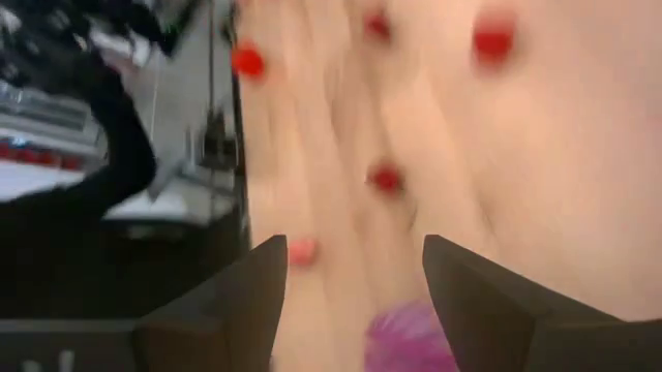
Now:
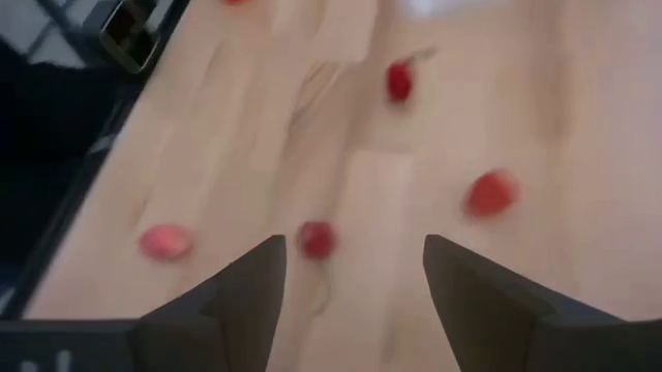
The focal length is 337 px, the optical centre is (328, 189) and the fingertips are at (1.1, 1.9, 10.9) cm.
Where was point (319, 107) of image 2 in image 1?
[343, 93]
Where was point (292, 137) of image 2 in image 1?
[337, 129]
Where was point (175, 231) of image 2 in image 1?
[303, 244]
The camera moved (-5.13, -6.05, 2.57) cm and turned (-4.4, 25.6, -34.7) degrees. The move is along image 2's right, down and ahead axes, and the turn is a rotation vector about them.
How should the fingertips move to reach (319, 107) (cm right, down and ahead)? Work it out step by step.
In image 1: (343, 93)
Lens distortion: small
With the camera's turn undone = (343, 93) rotated by (4.4, -25.6, 34.7) degrees = (260, 42)
Shift in y = 42 - 107 = -65 px
Pixels from centre = 42 - 189 = -147 px
Depth = (focal length * move down - pixels from centre * move ahead) / shift = (337 * (-6.05) - (-147) * 2.57) / (-65) = (-2038.85 - (-377.79)) / (-65) = -1661.06 / (-65) = 25.6 cm
Right of the camera = (x - centre x) * depth / focal length = (319 - 328) * 25.6 / 337 = -0.7 cm
Down from the camera = (y - centre y) * depth / focal length = (107 - 189) * 25.6 / 337 = -6.2 cm
From the fingertips = (right, down, depth) - fingertips = (-0.7, -6.2, 25.6) - (1.1, 1.9, 10.9) = (-1.8, -8.1, 14.7) cm
Between the fingers? no
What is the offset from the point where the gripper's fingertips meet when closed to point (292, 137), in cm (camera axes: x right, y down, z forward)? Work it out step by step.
In image 1: (337, 129)
Lens distortion: small
With the camera's turn undone = (337, 129) rotated by (4.4, -25.6, 34.7) degrees = (232, 68)
Shift in y = 68 - 137 = -69 px
Pixels from centre = 68 - 189 = -121 px
Depth = (focal length * move down - pixels from centre * move ahead) / shift = (337 * (-6.05) - (-121) * 2.57) / (-69) = (-2038.85 - (-310.97)) / (-69) = -1727.88 / (-69) = 25.0 cm
Right of the camera = (x - centre x) * depth / focal length = (292 - 328) * 25.0 / 337 = -2.7 cm
Down from the camera = (y - centre y) * depth / focal length = (137 - 189) * 25.0 / 337 = -3.9 cm
From the fingertips = (right, down, depth) - fingertips = (-2.7, -3.9, 25.0) - (1.1, 1.9, 10.9) = (-3.8, -5.8, 14.1) cm
Between the fingers? no
